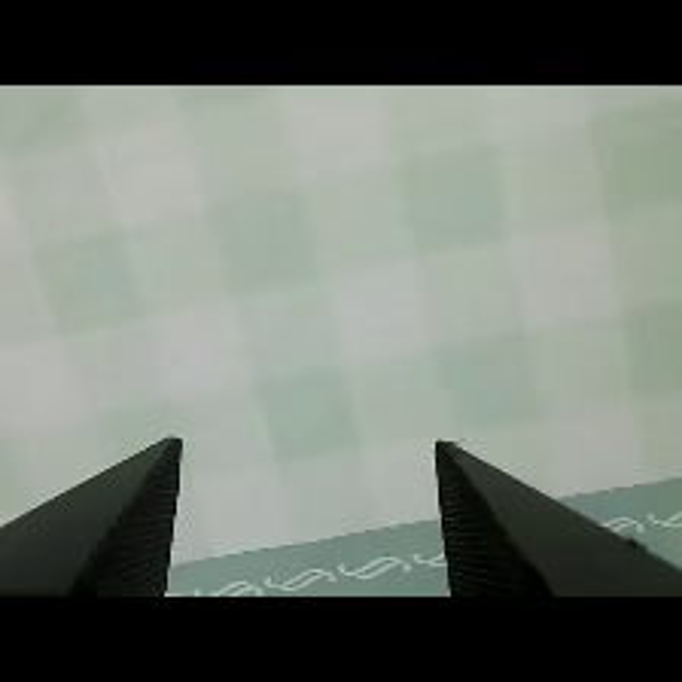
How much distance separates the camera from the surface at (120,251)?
The camera is 31.2 cm from the surface at (120,251).
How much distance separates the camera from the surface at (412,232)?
The camera is 30.3 cm from the surface at (412,232).
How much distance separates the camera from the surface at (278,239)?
The camera is 30.7 cm from the surface at (278,239).
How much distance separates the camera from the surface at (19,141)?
The camera is 30.4 cm from the surface at (19,141).
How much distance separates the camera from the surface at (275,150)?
The camera is 29.9 cm from the surface at (275,150).
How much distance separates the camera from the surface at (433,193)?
The camera is 29.9 cm from the surface at (433,193).
